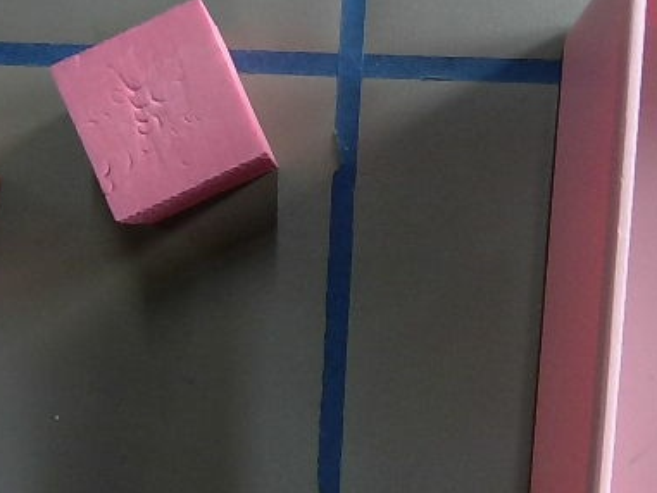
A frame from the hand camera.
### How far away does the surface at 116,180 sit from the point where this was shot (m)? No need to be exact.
0.28m.

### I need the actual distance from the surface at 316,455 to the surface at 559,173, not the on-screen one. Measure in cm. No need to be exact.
15cm or so.

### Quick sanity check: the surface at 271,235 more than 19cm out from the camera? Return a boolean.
true

